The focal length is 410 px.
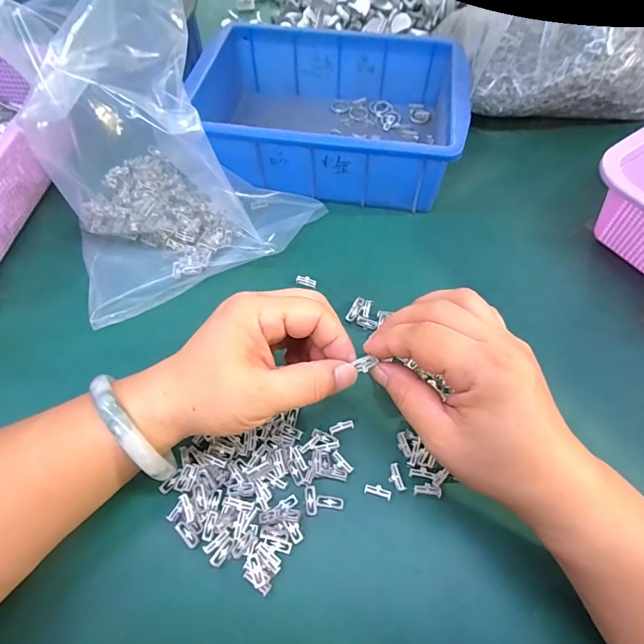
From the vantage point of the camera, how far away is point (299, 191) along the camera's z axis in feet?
1.25

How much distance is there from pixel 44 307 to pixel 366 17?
1.595ft

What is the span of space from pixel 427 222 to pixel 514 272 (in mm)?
87

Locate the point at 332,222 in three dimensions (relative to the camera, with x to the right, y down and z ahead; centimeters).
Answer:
(1.0, -9.1, 37.8)

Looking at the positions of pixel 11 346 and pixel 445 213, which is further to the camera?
pixel 445 213

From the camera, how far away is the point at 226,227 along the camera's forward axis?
0.37m

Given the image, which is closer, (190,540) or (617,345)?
(190,540)

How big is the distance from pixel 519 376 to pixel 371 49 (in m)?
0.38

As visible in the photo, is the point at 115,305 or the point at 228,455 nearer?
the point at 228,455

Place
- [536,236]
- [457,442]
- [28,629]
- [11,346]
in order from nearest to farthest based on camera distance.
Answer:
[457,442]
[28,629]
[11,346]
[536,236]

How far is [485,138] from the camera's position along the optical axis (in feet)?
1.45

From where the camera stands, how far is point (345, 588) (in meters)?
0.23

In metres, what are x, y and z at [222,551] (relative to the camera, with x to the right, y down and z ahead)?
(-0.058, 0.133, 0.237)

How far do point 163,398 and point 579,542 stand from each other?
0.660 ft

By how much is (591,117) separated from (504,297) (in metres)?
0.26

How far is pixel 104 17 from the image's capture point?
10.41 inches

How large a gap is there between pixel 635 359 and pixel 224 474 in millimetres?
302

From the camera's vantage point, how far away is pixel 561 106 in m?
0.41

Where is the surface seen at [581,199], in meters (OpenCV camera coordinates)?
(0.246, -0.117, 0.390)

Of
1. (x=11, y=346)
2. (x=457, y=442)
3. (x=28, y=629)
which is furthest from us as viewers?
(x=11, y=346)

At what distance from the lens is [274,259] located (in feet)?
1.15

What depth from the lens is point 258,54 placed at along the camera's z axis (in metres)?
0.44

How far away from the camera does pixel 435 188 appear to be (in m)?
0.36
